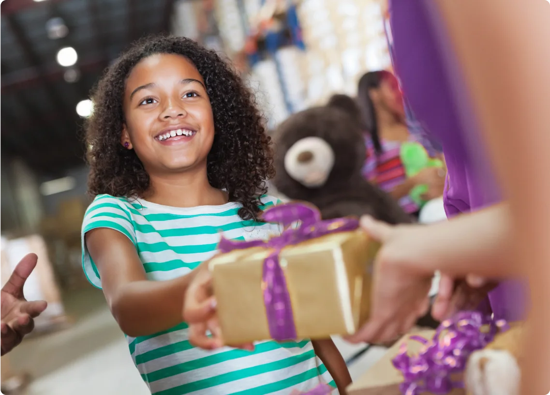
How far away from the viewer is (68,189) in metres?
8.23

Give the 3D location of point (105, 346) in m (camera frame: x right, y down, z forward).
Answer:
(-0.33, 0.29, 1.02)

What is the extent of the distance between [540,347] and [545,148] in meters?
0.08

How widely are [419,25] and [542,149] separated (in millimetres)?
84

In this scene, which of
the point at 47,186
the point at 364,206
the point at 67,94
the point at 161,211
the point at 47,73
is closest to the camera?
the point at 161,211

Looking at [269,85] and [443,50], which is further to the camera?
[269,85]

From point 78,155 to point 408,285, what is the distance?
1.78ft

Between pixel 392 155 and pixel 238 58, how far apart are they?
114 centimetres

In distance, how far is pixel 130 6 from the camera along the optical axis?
4.44m

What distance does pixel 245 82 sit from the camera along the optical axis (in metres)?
0.60

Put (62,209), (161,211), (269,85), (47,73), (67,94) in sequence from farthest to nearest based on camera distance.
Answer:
(67,94)
(47,73)
(62,209)
(269,85)
(161,211)

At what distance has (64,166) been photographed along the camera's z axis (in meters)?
9.73

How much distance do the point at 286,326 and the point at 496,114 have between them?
0.13 metres

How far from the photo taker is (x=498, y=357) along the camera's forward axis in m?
0.26

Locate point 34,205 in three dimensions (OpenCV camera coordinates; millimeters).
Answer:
(-2909, 91, 6418)

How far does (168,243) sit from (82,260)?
79 millimetres

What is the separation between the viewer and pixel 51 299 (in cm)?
90

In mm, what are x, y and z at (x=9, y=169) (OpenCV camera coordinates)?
(-3153, -336, 6297)

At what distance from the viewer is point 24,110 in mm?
7242

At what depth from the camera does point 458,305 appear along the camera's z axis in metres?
0.28

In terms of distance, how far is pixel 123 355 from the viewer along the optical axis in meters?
0.88

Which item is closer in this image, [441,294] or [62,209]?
[441,294]

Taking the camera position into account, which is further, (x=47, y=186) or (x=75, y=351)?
(x=47, y=186)
